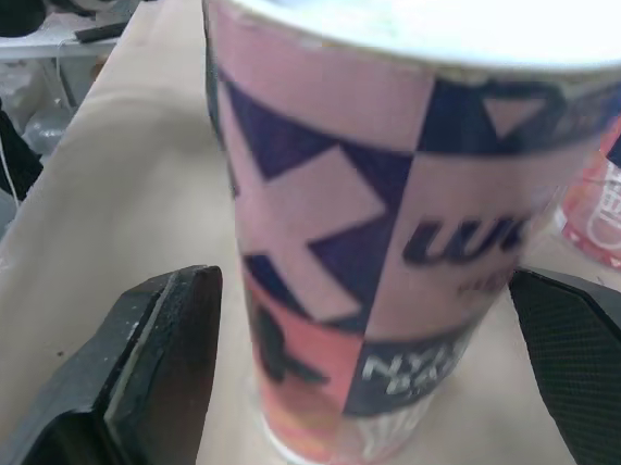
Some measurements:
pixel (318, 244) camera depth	0.06 m.
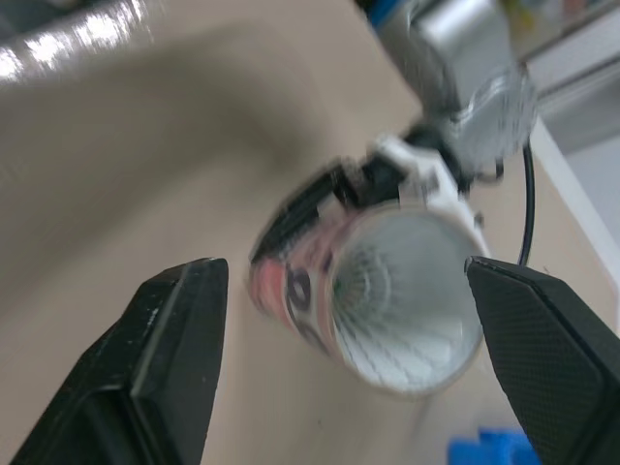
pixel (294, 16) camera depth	0.33 m.
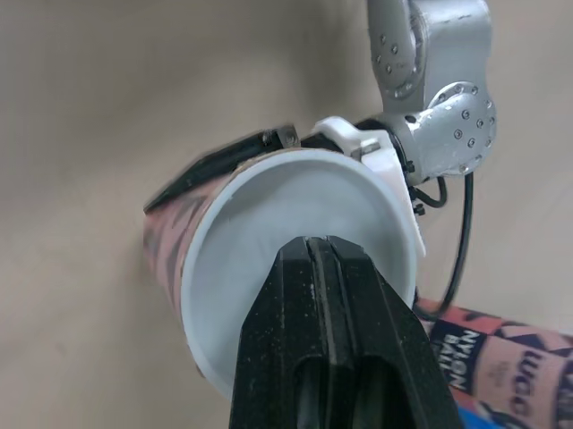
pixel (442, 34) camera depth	0.18 m.
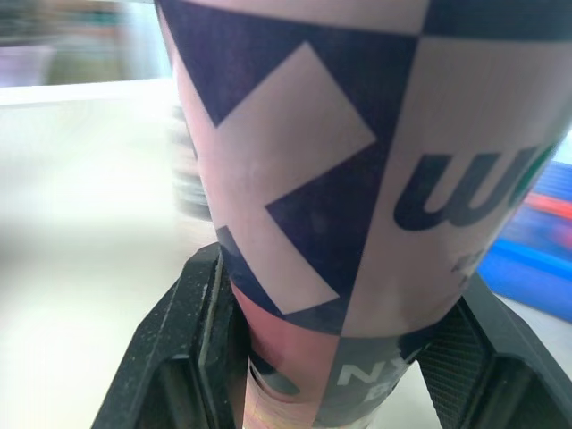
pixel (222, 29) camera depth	0.04 m.
